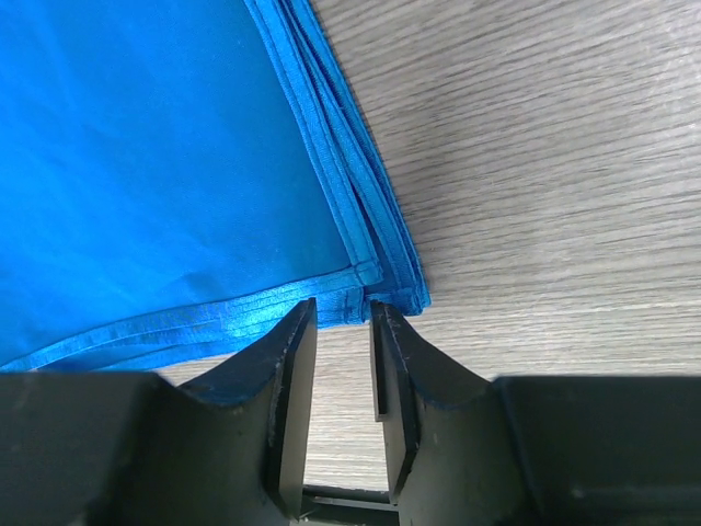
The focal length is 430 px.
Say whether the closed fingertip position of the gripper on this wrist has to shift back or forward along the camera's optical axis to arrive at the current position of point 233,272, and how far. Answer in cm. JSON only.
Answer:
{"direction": "forward", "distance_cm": 2.4}

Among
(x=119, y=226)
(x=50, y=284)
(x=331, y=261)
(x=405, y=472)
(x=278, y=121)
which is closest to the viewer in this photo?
(x=405, y=472)

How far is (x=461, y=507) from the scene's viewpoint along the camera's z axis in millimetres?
47

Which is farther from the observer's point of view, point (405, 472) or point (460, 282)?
point (460, 282)

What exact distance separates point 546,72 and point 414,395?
0.285 feet

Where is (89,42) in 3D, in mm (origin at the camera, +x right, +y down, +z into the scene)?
(-84, -70, 136)

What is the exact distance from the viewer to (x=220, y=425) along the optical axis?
0.152 feet

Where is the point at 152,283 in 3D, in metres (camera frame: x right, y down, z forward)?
(-0.090, 0.009, 0.192)

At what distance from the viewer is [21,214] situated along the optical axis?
0.19 metres

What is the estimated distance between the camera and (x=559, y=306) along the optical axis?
0.463 ft

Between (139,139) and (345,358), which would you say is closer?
(139,139)

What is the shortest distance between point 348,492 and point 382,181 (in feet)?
0.64

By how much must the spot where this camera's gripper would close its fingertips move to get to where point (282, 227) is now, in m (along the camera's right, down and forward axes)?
(-0.022, -0.031, 0.005)

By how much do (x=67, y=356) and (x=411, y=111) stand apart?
23.4cm

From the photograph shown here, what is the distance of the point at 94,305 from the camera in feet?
0.70

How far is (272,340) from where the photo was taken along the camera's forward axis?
0.11 meters

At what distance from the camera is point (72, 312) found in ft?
0.74

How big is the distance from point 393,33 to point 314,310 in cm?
8.4

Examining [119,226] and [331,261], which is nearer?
[331,261]

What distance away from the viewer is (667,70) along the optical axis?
9.9 centimetres

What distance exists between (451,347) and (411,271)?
0.134ft

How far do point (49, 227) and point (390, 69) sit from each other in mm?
170

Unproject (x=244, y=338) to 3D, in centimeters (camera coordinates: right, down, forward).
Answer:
(-4.8, 3.4, 19.1)

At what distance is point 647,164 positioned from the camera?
11.1 centimetres

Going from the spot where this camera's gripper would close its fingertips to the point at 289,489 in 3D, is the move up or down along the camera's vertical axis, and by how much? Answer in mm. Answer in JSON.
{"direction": "down", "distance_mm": 29}

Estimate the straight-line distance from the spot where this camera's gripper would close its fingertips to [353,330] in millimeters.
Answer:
27

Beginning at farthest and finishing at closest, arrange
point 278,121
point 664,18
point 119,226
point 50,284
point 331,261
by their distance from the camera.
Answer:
point 50,284 → point 119,226 → point 331,261 → point 278,121 → point 664,18
